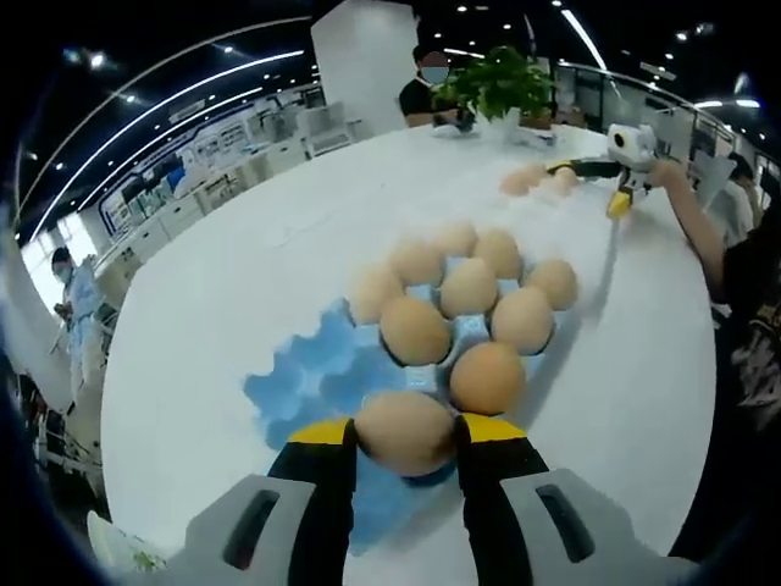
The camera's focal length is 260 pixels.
Using a depth slice that isolates whichever of the tan egg at (x=405, y=427) and the brown egg at (x=416, y=335) is nearer, would the slice contain the brown egg at (x=416, y=335)? no
With only the camera's flash lighting them and equally reflective surfaces, which should I tell someone will look brighter, the tan egg at (x=405, y=427) or the brown egg at (x=416, y=335)? the tan egg
